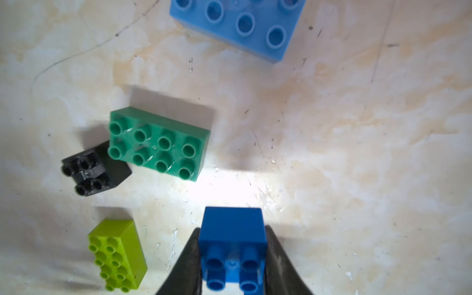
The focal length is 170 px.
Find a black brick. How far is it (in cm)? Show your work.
Position in the image: (92, 171)
Endpoints: (87, 149), (104, 190)
Apparent span = sqrt((104 - 87)^2 + (190 - 149)^2) = 44 px
Physical span ≈ 3.0 cm
Distance = focal length * physical span / apparent span = 170 * 3.0 / 44 = 11.6 cm
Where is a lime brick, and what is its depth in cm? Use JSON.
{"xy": [117, 255], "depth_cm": 14.7}
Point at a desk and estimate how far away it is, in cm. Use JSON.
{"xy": [357, 153], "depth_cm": 12.0}
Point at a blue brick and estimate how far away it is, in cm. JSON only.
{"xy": [230, 237], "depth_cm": 7.6}
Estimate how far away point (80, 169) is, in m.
0.123
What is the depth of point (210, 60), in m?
0.110
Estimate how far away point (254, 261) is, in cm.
7.8
